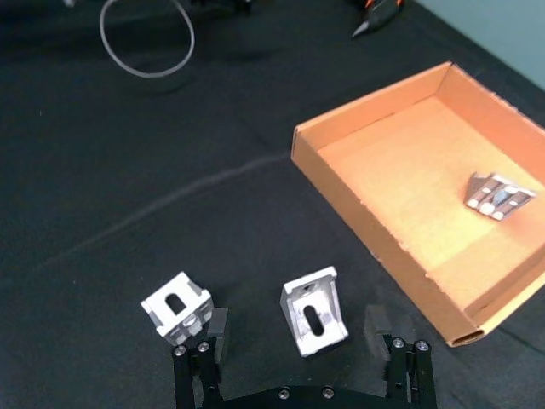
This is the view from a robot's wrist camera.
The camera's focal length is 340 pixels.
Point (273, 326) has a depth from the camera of 23.2 cm.
